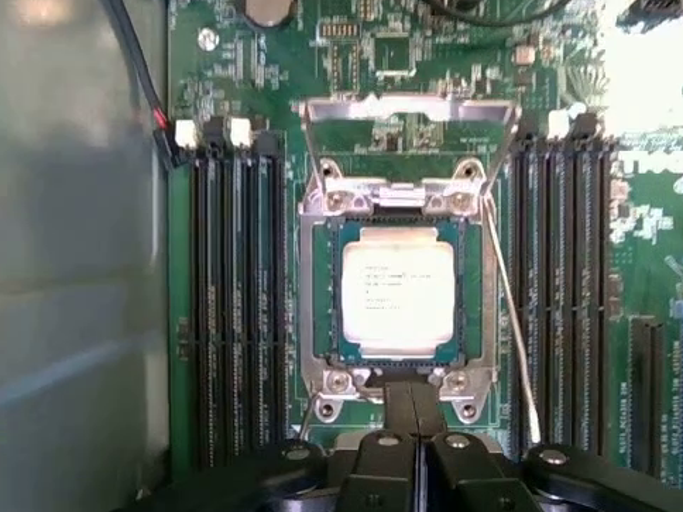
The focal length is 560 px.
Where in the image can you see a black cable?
(123, 23)

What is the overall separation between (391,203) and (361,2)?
0.268 ft

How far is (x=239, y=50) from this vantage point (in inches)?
8.75

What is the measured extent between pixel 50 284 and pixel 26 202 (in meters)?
0.02

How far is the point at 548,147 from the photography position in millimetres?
204

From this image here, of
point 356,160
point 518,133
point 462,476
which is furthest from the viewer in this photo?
point 356,160

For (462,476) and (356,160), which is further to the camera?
(356,160)

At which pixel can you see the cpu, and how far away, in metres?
[400,299], 0.213 metres

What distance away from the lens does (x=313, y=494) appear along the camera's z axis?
0.10 m

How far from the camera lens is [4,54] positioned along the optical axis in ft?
0.44

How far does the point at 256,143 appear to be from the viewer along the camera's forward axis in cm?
20.9

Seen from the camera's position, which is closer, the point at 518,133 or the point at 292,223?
the point at 518,133

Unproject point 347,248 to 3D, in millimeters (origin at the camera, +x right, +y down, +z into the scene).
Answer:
(3, -3, 214)

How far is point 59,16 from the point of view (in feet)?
0.51

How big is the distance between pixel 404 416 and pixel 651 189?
0.489 ft

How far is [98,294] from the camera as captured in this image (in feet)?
0.59

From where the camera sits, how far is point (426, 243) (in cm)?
21.2

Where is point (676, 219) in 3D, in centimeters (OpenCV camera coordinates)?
(13.2, -1.4, 21.1)

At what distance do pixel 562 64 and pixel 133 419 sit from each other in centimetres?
21.2
